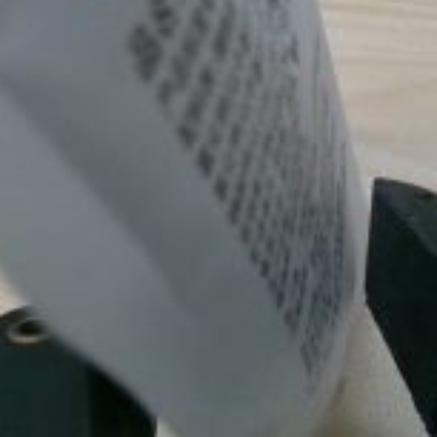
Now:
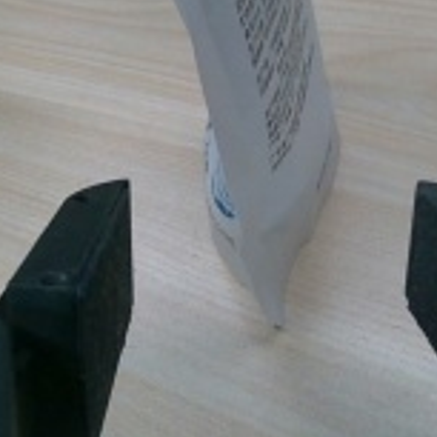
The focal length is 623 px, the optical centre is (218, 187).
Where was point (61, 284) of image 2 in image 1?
on the gripper
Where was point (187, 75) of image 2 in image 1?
hidden
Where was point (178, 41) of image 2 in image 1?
hidden
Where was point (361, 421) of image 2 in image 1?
out of view
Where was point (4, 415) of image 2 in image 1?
on the gripper
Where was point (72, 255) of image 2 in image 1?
on the gripper
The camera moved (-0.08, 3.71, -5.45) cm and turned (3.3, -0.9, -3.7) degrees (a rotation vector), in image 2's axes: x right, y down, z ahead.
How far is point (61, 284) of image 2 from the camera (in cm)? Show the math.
Match in image 1: it moves with the camera, so can't triangulate
Depth ≈ 7.3 cm
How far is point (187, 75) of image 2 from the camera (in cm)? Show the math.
Match in image 1: hidden, so can't triangulate
Depth ≈ 25.2 cm
